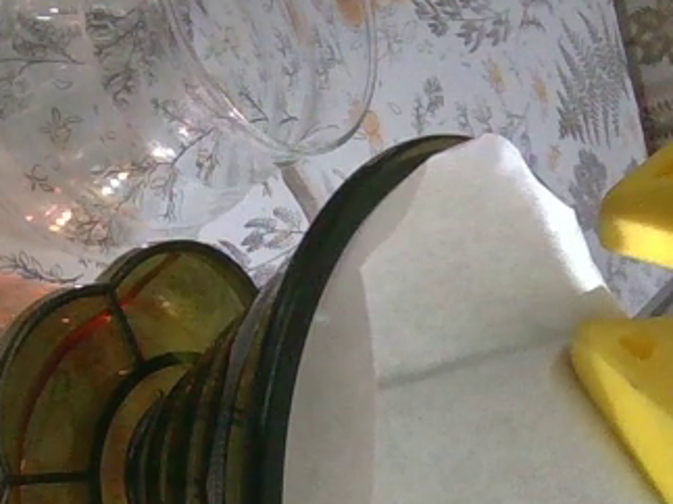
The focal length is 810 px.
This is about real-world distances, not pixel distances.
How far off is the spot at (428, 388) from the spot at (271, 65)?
257 millimeters
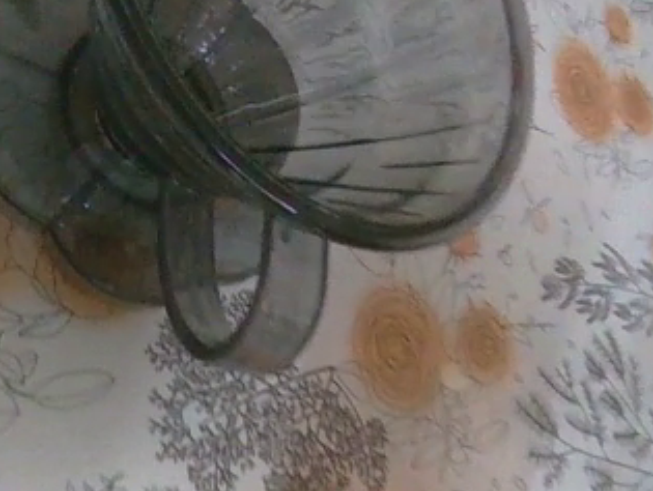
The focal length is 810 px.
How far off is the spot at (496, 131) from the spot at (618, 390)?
195 millimeters
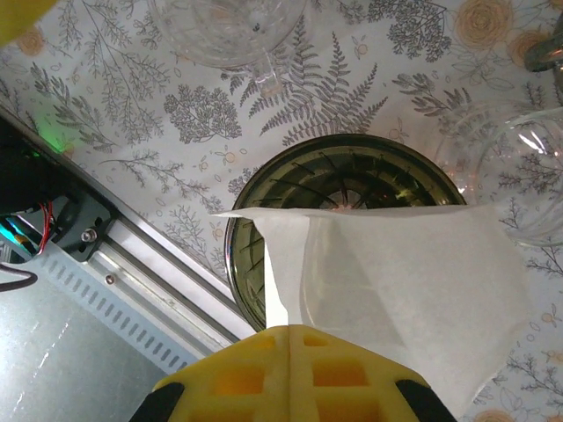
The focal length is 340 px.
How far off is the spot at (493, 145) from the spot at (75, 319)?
448 millimeters
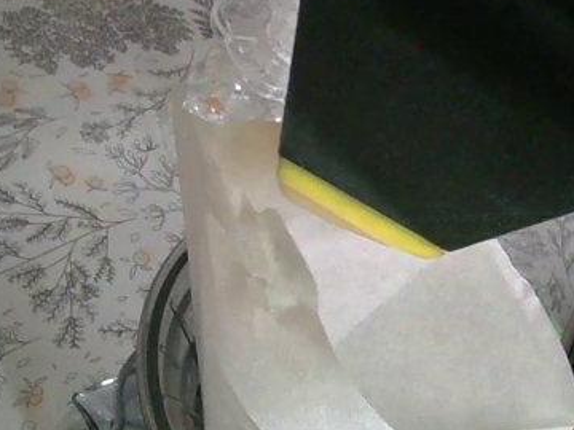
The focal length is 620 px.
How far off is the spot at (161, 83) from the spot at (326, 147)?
352 millimeters
